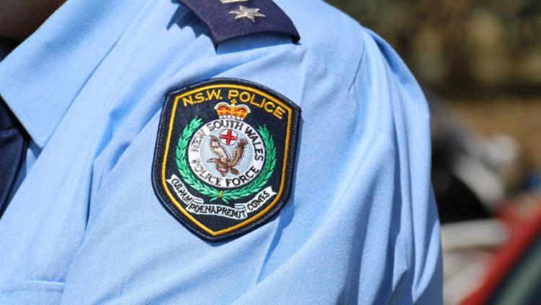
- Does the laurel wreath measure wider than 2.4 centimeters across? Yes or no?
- yes
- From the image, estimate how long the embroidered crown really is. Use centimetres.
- Approximately 2 centimeters.
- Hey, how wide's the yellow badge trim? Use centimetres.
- 7 centimeters
